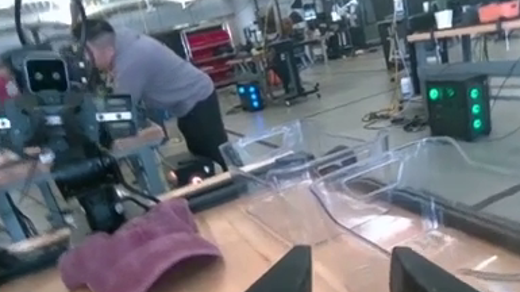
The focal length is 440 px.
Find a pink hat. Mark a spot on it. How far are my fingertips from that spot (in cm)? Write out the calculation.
Where the fingertips would meet: pixel (355, 273), depth ≈ 10.9 cm
Pink hat: pixel (120, 261), depth ≈ 52.6 cm
Forward = object depth - fingertip depth = 52.6 - 10.9 = 41.7 cm
Right of the fingertips ≈ -24.2 cm
Down from the fingertips ≈ 5.7 cm
Total distance = sqrt(forward^2 + right^2 + down^2) = sqrt(41.7^2 + (-24.2)^2 + 5.7^2) = 48.5 cm
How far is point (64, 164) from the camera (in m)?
0.626
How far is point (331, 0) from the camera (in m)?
4.826
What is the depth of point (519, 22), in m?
3.027
